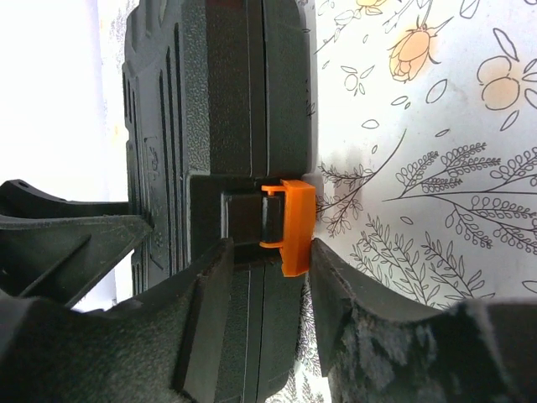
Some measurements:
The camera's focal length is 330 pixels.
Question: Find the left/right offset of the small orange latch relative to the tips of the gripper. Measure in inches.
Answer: 0.5 inches to the right

